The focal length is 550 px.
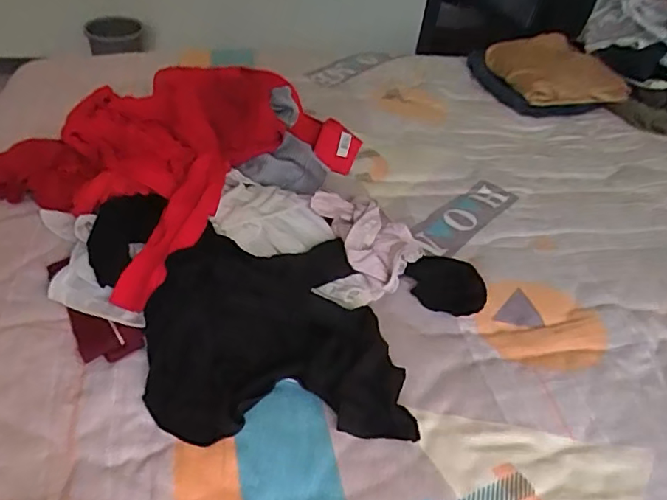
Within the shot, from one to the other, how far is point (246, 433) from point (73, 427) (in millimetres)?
170

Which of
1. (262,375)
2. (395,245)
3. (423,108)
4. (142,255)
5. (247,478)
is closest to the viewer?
(247,478)

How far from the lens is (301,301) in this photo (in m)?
0.63

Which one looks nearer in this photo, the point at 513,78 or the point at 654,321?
the point at 654,321

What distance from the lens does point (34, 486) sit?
486 mm

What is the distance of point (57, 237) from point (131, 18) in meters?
1.74

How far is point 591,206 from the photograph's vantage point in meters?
0.92

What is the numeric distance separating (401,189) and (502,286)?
0.24 meters

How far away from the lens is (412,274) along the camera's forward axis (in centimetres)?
71.9

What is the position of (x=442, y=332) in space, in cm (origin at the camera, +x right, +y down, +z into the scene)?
(12.9, 9.9, 67.3)

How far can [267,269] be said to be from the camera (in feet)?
2.15

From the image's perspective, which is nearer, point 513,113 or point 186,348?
point 186,348

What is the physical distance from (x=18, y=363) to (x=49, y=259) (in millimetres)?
157

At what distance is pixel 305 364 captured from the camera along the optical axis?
57.5 centimetres

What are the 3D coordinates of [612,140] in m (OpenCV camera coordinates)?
(0.517, -0.204, 1.069)

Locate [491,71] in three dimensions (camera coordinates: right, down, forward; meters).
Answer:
(0.322, -0.366, 1.164)

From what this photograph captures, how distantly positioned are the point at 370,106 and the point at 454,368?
0.62 meters

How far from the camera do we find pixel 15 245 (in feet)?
2.24

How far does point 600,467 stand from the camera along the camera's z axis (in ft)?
1.85

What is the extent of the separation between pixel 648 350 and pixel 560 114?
569 millimetres

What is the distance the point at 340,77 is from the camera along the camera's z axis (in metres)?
1.25

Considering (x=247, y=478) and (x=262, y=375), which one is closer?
(x=247, y=478)

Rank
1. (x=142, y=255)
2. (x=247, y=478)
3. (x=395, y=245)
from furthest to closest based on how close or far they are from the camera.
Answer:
(x=395, y=245) > (x=142, y=255) > (x=247, y=478)
